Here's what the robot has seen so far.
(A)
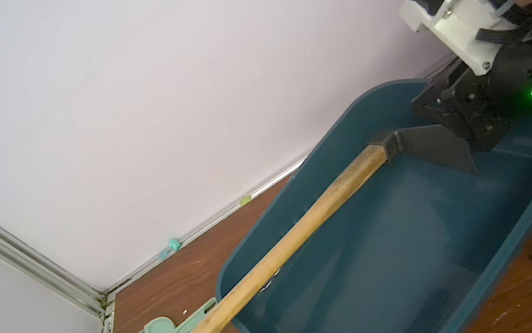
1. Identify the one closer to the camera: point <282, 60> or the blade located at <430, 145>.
The blade located at <430, 145> is nearer the lens.
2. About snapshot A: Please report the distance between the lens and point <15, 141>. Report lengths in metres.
0.494 m from the camera.
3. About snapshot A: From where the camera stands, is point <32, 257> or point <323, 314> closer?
Pretty sure it's point <323, 314>.
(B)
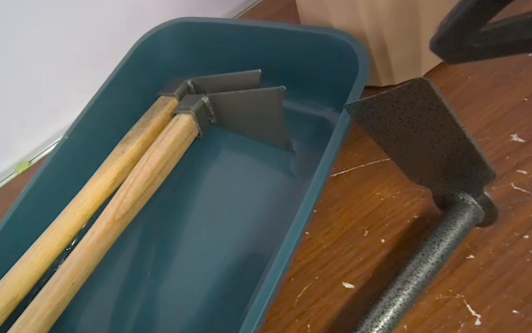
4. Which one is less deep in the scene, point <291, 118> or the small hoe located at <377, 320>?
Closer: the small hoe located at <377, 320>
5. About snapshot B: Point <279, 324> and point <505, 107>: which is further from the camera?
Point <505, 107>, by depth.
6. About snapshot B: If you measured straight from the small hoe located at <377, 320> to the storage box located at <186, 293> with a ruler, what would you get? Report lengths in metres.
It's about 0.155 m.
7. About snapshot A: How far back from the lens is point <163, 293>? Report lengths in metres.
I'd say 0.561 m.
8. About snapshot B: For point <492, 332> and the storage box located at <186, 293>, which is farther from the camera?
the storage box located at <186, 293>
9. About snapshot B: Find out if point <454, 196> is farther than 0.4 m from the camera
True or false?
false
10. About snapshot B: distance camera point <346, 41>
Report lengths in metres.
Somewhere near 0.317 m.
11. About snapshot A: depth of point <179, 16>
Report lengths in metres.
Somewhere near 0.480 m.
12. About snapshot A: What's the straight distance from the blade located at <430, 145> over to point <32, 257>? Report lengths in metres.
Around 0.634 m.
